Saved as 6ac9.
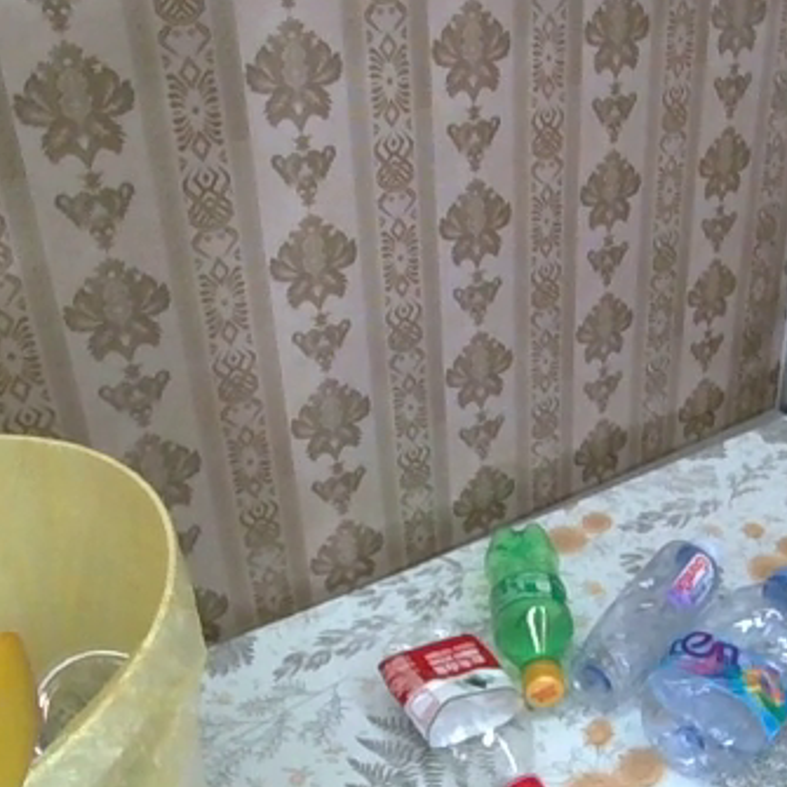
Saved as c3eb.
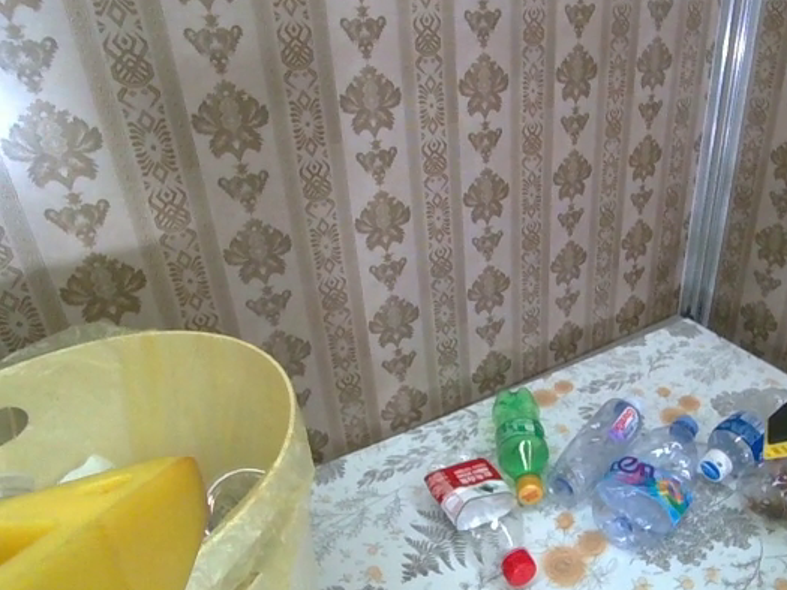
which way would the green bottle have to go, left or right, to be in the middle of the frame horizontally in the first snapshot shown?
left
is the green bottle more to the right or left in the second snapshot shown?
right
